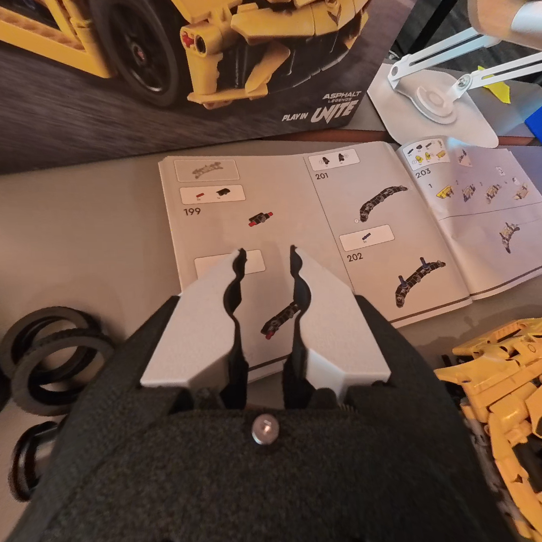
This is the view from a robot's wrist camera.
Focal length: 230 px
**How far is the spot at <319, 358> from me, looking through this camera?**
0.069 m or so.

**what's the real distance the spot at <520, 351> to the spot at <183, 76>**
About 0.318 m, straight-line.

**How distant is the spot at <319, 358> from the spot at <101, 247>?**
Approximately 0.173 m.

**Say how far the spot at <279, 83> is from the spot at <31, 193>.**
It comes to 0.209 m.

